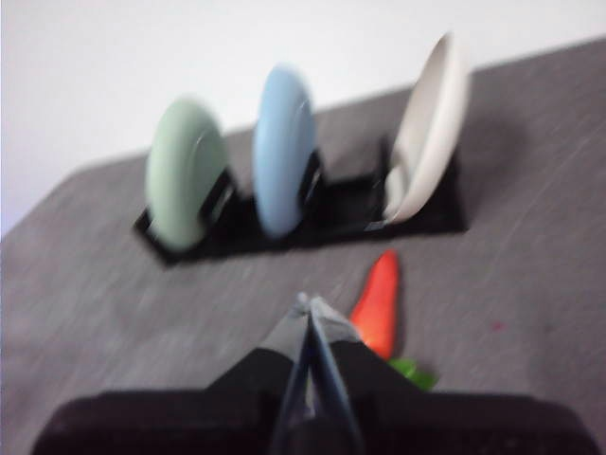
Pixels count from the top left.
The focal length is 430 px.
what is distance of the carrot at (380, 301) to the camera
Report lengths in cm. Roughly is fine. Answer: 38 cm
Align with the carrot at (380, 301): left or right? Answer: right
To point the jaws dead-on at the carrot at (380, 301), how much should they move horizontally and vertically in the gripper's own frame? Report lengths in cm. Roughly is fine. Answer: right by 6 cm, then down by 13 cm
